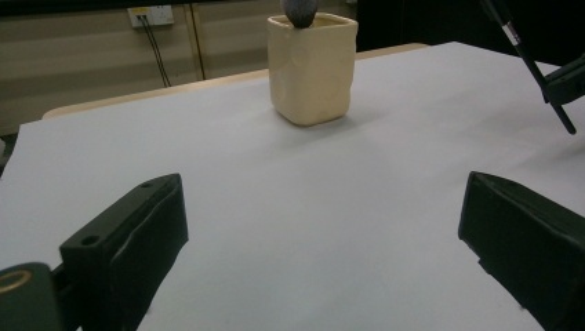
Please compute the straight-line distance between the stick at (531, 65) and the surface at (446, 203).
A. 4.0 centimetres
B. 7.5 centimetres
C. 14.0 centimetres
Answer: C. 14.0 centimetres
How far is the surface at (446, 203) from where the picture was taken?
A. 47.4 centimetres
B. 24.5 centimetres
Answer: B. 24.5 centimetres
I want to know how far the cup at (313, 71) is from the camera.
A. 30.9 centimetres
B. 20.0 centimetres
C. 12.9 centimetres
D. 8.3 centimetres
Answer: A. 30.9 centimetres
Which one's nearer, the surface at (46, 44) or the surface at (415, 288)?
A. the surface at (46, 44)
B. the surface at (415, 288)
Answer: B. the surface at (415, 288)
